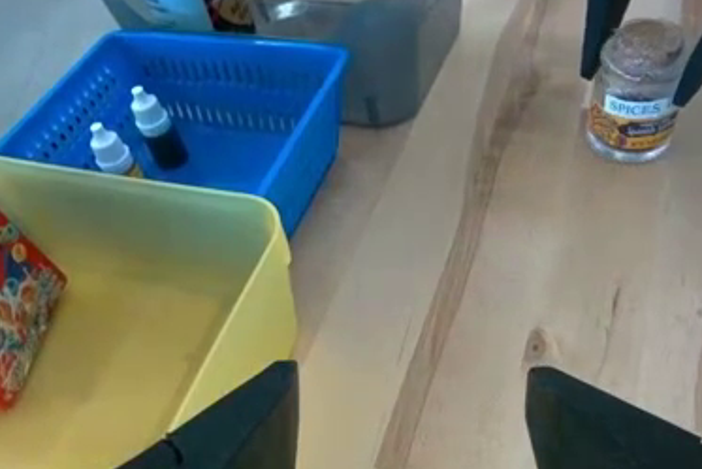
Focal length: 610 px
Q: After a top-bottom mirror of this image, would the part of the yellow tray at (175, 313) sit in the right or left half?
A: Left
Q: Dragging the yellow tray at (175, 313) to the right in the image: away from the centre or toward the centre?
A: Toward the centre
